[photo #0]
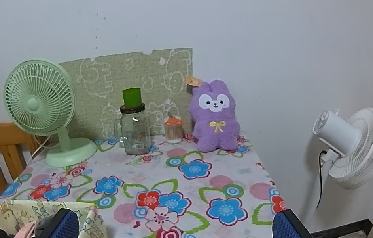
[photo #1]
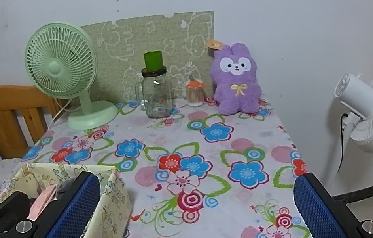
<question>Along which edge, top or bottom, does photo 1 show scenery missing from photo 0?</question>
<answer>bottom</answer>
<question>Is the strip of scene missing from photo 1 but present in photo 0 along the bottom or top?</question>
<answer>top</answer>
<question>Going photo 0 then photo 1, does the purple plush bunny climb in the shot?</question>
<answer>yes</answer>
